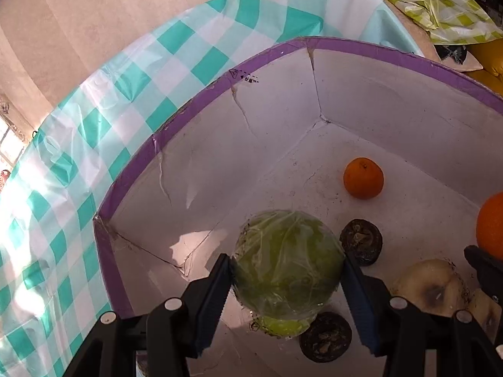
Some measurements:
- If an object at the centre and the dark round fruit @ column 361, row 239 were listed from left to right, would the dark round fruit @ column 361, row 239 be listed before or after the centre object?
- After
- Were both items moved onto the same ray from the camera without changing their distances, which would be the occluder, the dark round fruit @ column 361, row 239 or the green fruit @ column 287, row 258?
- The green fruit
